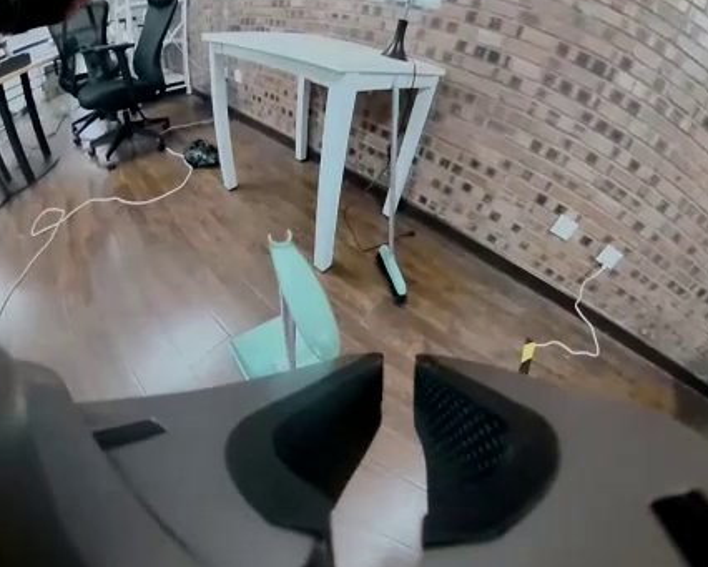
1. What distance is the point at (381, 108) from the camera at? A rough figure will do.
38 in
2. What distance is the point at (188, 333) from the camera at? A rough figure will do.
31 in
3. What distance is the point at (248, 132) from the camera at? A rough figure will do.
64 in
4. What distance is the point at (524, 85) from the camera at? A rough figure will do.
22 in
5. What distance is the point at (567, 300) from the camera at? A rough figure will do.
37 in
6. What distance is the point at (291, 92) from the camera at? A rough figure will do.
48 in
